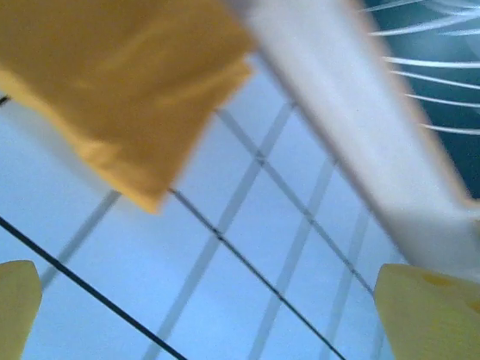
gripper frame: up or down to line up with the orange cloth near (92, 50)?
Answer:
up
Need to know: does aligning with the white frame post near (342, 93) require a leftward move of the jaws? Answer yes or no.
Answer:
no
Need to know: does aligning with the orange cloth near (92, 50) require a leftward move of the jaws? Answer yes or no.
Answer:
yes
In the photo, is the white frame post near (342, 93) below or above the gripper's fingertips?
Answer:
above
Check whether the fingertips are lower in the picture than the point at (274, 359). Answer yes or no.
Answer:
no
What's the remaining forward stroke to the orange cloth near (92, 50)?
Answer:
6.9 in
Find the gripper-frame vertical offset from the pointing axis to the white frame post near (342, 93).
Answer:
1.5 in down
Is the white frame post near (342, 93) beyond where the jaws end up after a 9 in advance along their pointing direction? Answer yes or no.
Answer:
yes
